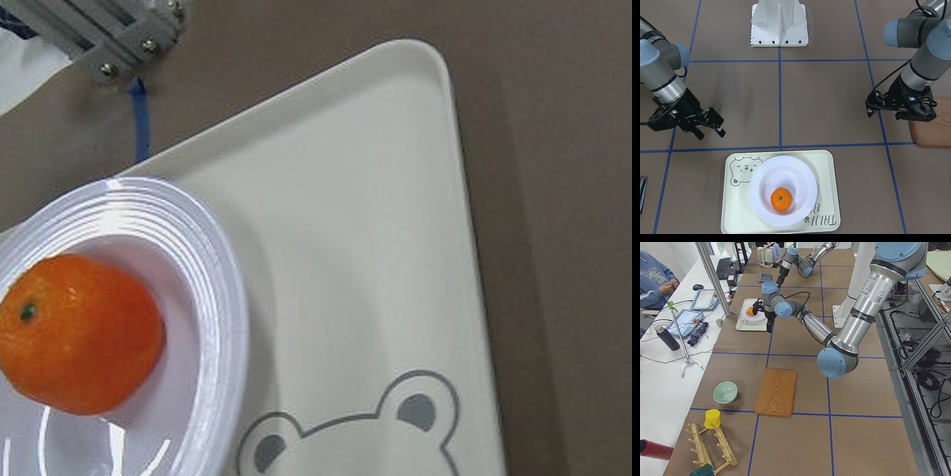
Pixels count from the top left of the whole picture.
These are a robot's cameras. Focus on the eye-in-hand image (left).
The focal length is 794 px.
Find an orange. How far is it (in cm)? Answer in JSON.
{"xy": [78, 334], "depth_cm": 34.0}
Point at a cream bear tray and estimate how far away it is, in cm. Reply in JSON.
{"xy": [388, 228], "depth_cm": 34.0}
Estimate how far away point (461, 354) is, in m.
0.303
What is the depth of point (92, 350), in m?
0.345
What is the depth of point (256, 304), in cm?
36.3
